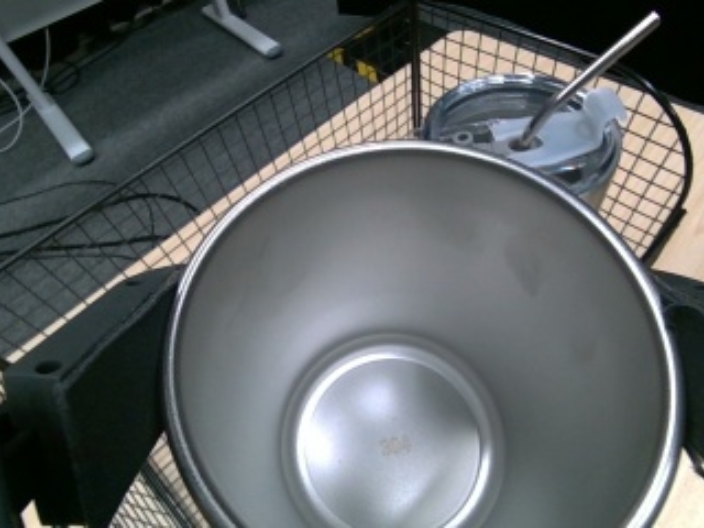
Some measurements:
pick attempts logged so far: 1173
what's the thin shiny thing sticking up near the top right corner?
a metal straw
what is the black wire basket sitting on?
the wire basket is on a light wood tabletop.
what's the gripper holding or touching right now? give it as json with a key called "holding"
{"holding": "open stainless steel cup"}
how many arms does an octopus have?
an octopus has eight arms.
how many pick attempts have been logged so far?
1173 pick attempts have been logged so far.
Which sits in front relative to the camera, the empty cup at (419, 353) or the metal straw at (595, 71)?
empty cup
